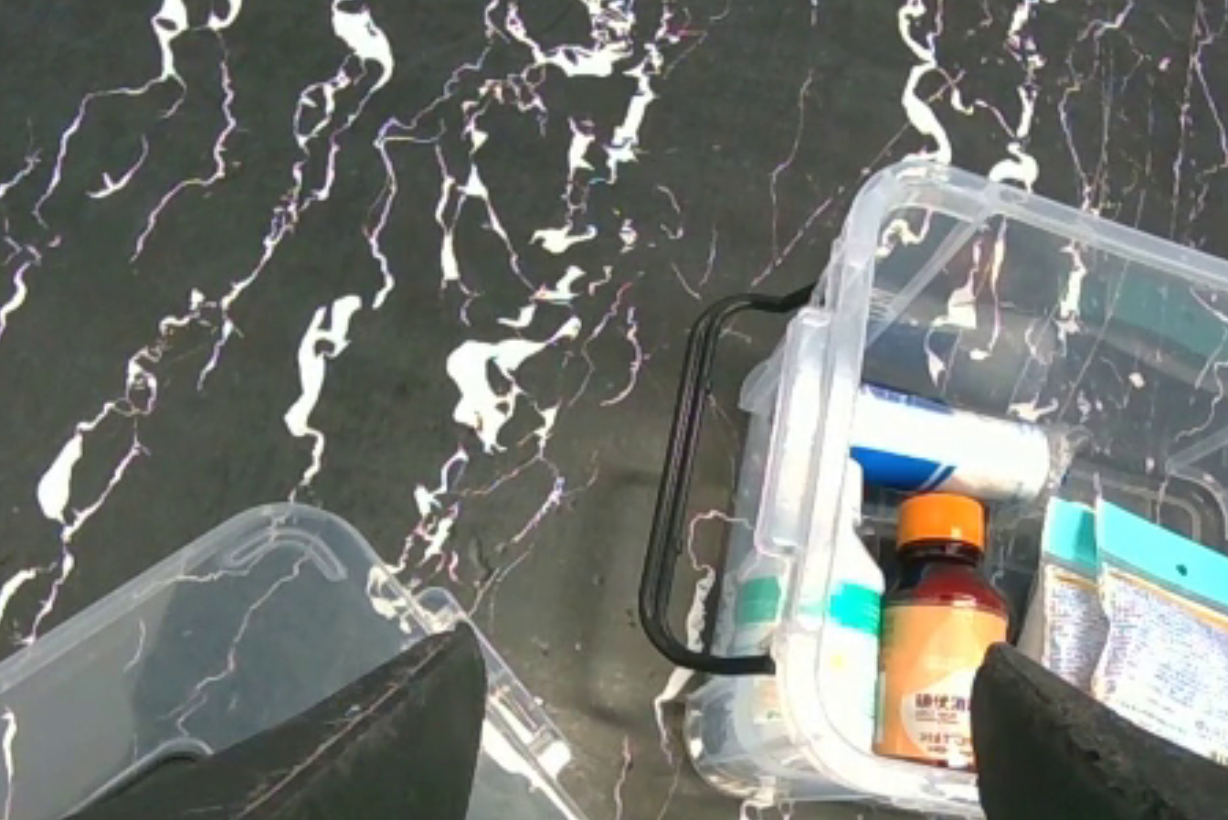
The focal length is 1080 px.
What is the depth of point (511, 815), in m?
0.33
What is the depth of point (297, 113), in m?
0.37
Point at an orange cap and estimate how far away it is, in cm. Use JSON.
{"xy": [938, 516], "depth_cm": 35.5}
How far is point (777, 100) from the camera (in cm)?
42.7
